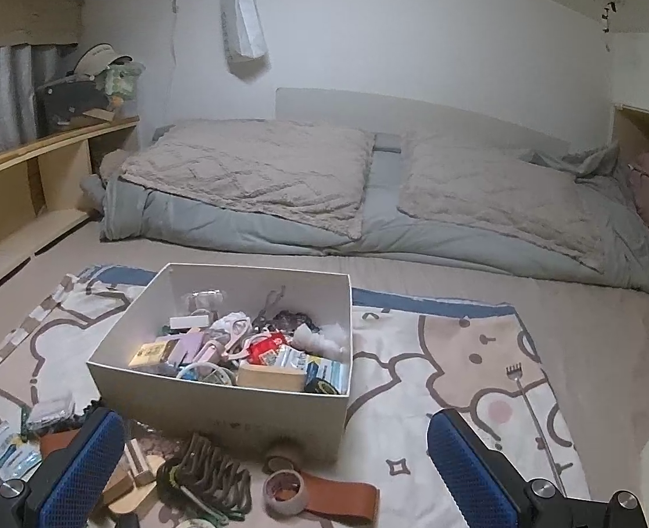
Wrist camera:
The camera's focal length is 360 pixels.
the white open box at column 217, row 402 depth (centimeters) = 33.9
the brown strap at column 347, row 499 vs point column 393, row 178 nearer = brown strap at column 347, row 499
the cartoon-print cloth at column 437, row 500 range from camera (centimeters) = 32.7
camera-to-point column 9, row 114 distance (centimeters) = 79.7
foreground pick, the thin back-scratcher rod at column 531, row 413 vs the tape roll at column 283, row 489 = tape roll
